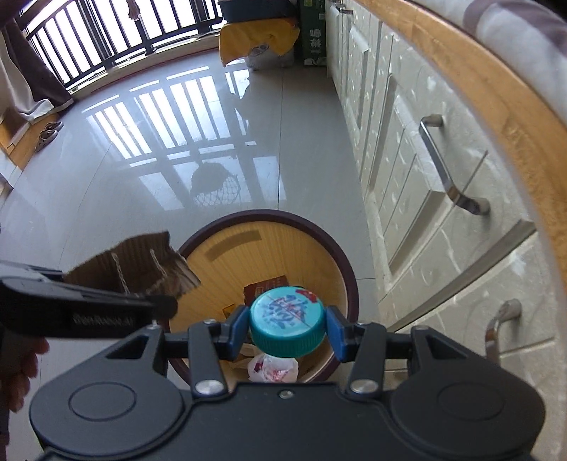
Question: The bin @ (349, 284) or the teal cap @ (287, 325): which one is farther away from the camera? Reply in plain English.
Answer: Of the pair the bin @ (349, 284) and the teal cap @ (287, 325), the one farther out is the bin.

Question: Depth reading at the surface at (366, 195)? Give it in centimeters. Reply in plain English.
Answer: The scene depth at the surface at (366, 195) is 53.4 centimeters.

Question: Is the surface at (272, 156) nearer than 30 centimeters to the camera or not? Return a boolean.
Answer: False

Question: The surface at (238, 224) — depth? Give it in centimeters. Reply in plain English.
Answer: The distance between the lens and the surface at (238, 224) is 35.8 centimeters.

Question: Determine whether the surface at (420, 223) is located at a distance greater than 51 centimeters from the camera. Return a boolean.
Answer: False

